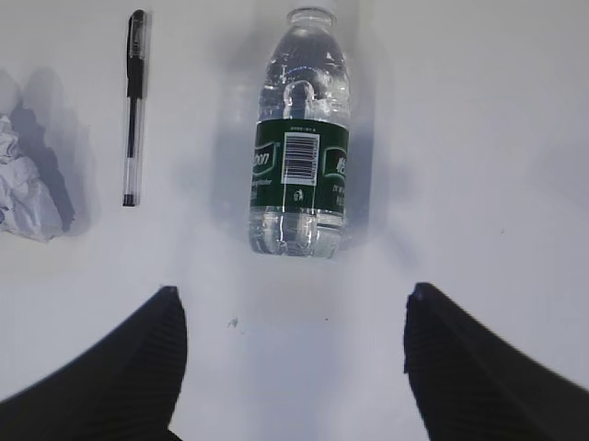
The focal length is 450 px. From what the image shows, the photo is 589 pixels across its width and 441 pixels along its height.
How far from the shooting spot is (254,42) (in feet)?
1.113

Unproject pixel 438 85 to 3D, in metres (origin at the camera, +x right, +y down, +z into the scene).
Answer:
(0.099, -0.082, 0.316)

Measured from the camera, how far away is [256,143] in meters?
0.287

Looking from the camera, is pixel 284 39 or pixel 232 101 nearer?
pixel 284 39

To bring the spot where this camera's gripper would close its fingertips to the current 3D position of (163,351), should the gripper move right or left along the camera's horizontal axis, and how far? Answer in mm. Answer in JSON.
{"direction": "left", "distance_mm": 28}

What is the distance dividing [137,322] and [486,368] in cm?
6.8

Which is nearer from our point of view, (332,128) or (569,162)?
(332,128)

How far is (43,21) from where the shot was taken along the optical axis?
0.367 metres

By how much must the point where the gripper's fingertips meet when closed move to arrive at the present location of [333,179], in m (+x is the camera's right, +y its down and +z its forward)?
(0.024, -0.040, 0.151)

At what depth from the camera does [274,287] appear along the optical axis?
12.57 inches

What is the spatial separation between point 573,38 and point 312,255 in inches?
9.07

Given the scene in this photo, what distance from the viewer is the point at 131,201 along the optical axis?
335 millimetres

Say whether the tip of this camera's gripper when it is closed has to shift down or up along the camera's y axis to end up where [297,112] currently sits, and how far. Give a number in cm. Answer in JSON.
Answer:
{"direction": "up", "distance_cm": 8.0}

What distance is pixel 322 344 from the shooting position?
1.020ft

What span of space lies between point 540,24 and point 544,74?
3.6 centimetres

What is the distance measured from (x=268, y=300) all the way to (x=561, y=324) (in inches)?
7.54

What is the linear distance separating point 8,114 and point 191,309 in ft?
0.710

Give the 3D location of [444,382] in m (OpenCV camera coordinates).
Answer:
(0.030, 0.037, 0.093)

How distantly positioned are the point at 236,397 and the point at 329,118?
0.201 metres

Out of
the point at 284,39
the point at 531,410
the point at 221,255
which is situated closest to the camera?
the point at 531,410

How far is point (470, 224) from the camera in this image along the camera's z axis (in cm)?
30.4

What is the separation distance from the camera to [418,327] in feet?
0.350

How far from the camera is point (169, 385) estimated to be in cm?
10.6

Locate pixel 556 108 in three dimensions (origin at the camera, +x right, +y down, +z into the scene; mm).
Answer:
(173, -63, 304)

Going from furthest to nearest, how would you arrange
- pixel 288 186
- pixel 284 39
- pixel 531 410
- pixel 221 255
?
pixel 221 255 > pixel 284 39 > pixel 288 186 > pixel 531 410

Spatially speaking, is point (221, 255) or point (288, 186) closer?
point (288, 186)

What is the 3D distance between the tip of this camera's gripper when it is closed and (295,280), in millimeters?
199
